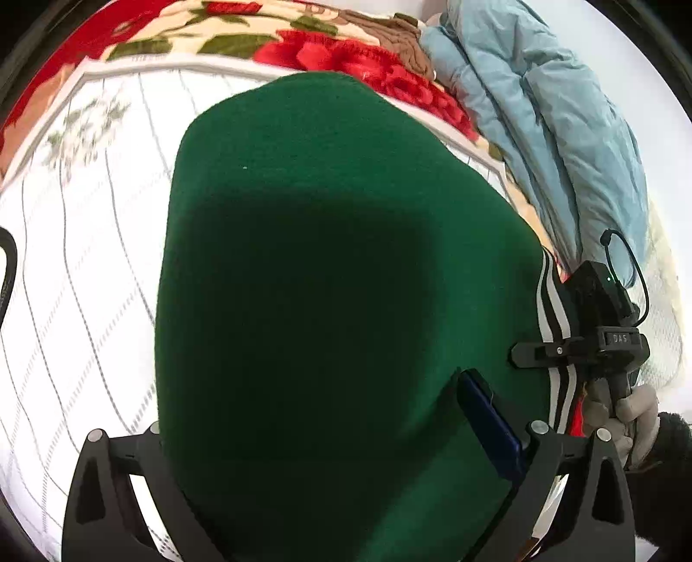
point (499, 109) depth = 433 mm
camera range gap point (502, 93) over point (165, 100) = 214 mm
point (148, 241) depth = 165 mm
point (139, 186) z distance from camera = 169 mm
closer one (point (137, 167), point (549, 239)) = Point (137, 167)
